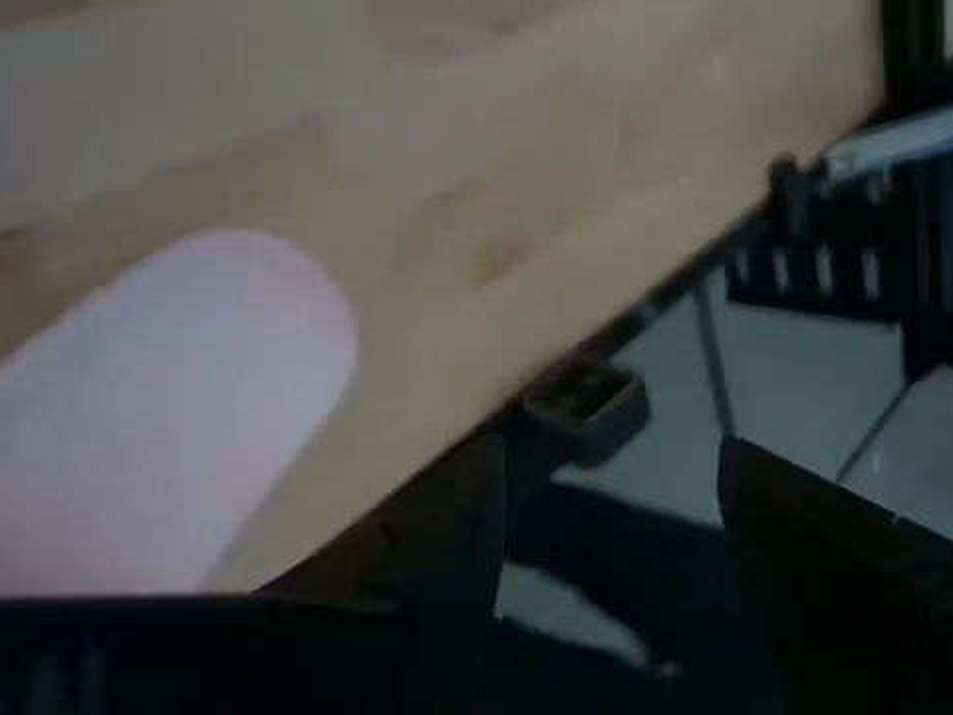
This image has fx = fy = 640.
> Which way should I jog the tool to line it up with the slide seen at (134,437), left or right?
left
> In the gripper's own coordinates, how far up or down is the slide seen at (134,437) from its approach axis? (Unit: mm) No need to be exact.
42 mm down
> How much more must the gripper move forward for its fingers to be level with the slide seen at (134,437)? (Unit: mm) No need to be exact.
~96 mm
